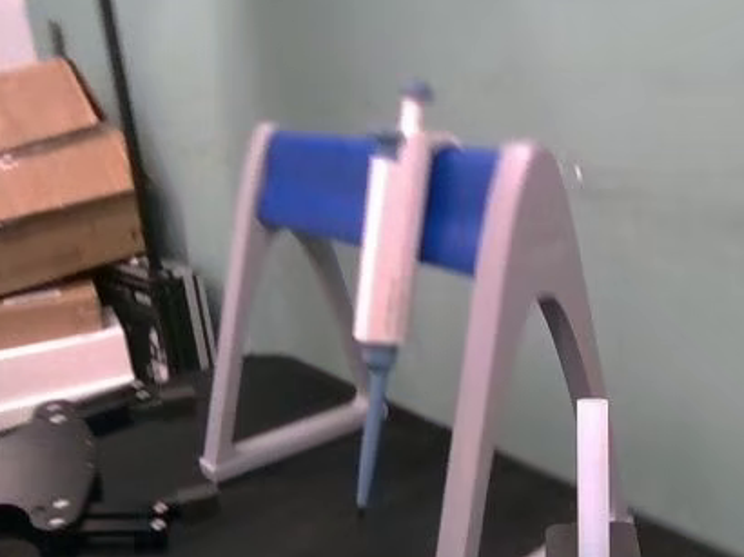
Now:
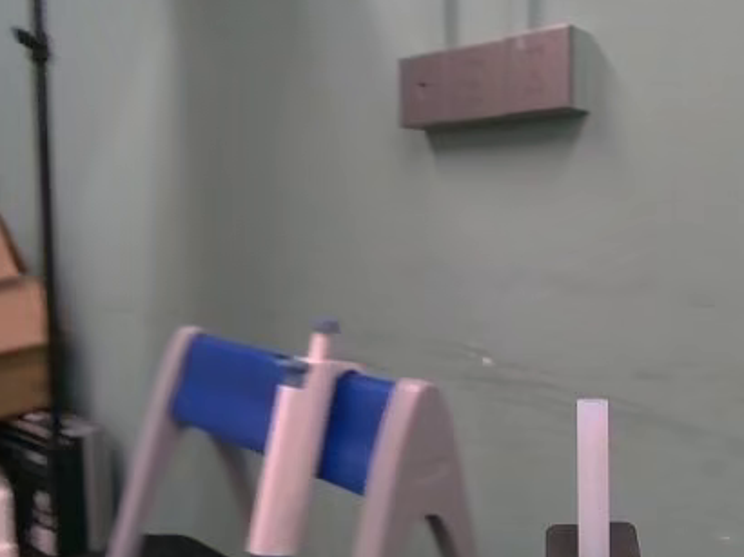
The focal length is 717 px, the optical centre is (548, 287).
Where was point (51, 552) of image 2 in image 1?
[167, 378]
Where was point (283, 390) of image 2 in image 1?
[378, 164]
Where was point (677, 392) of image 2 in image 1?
out of view
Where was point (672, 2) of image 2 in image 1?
out of view
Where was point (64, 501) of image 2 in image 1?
[172, 334]
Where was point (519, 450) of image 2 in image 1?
[617, 264]
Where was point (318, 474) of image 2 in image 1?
[422, 257]
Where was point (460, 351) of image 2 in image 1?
hidden
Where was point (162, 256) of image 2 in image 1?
[233, 91]
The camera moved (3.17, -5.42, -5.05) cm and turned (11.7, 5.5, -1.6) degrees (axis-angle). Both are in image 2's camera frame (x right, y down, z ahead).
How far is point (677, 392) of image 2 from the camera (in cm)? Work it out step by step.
Same point in image 1: out of view, so can't triangulate
Depth by eye ≈ 72.6 cm
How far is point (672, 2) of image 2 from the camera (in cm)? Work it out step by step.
Same point in image 1: out of view, so can't triangulate
Depth by eye ≈ 70.4 cm
